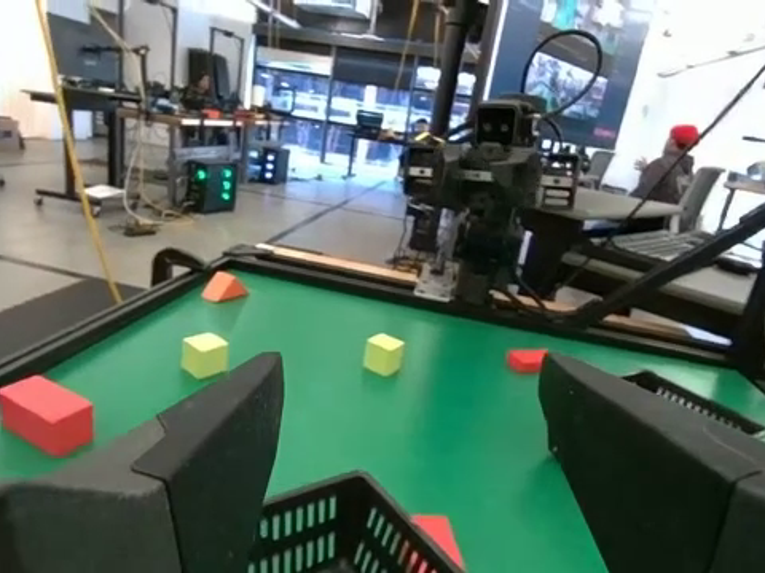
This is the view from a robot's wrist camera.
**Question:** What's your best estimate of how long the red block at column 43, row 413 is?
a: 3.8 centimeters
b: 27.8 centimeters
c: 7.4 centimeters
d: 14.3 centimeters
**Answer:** c

